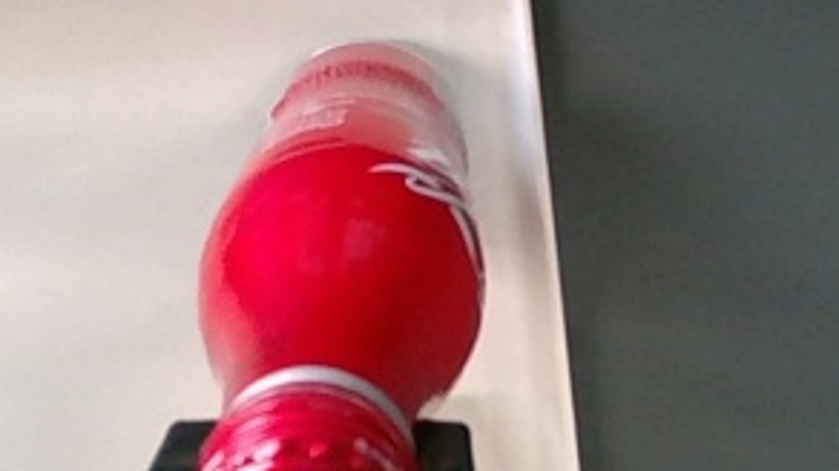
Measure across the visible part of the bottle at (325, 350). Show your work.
Real span ≈ 3.8 cm
Edge pixels: (207, 345), (466, 358)
Apparent span = √((466 − 207)² + (358 − 345)²) = 259 px
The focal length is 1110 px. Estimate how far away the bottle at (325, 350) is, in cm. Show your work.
Distance from the camera = focal length × real span / apparent span = 1110 × 3.8 / 259 = 16.3 cm
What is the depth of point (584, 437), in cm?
31.1
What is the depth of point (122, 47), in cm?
31.5
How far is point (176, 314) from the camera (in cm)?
32.1
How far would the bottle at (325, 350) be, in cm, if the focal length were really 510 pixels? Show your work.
Distance from the camera = focal length × real span / apparent span = 510 × 3.8 / 259 = 7.5 cm
